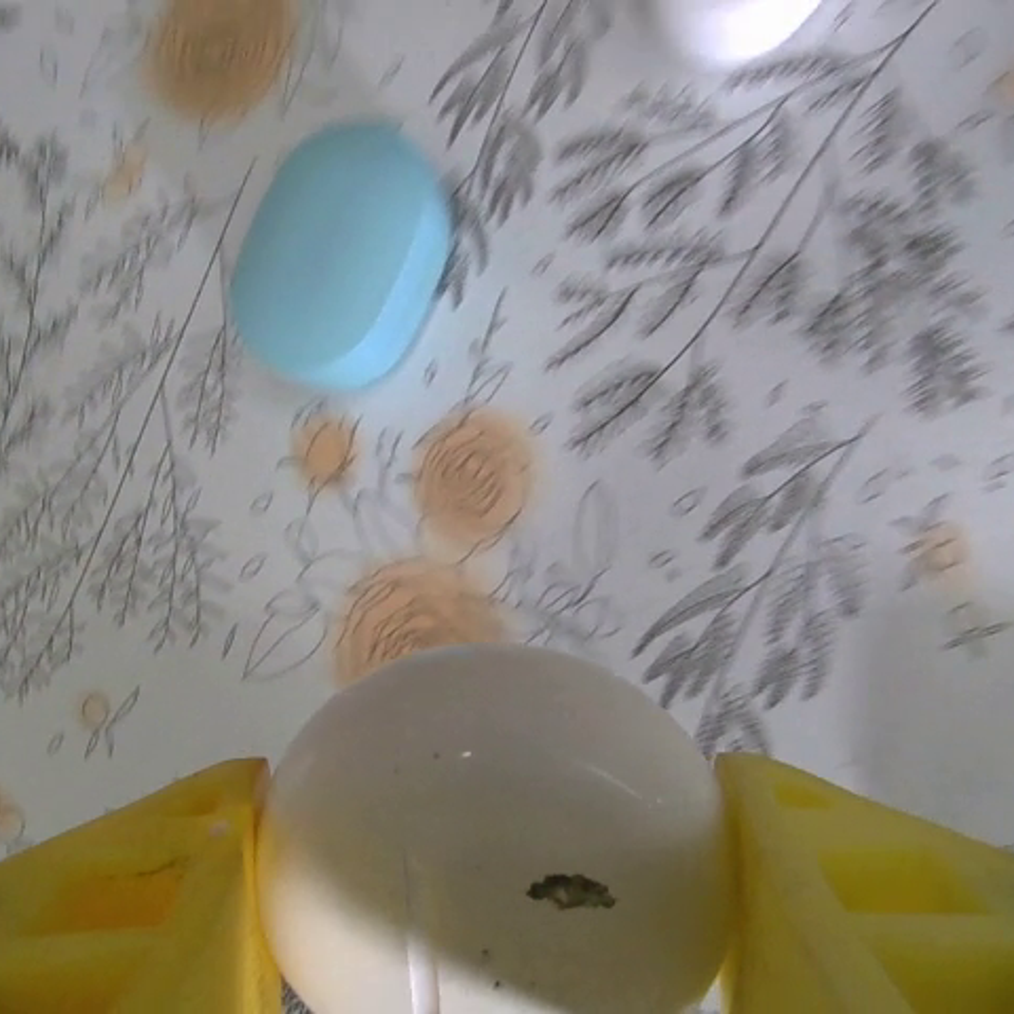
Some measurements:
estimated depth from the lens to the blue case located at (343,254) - 17.7 cm
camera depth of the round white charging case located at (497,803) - 7.2 cm
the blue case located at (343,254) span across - 4.3 cm
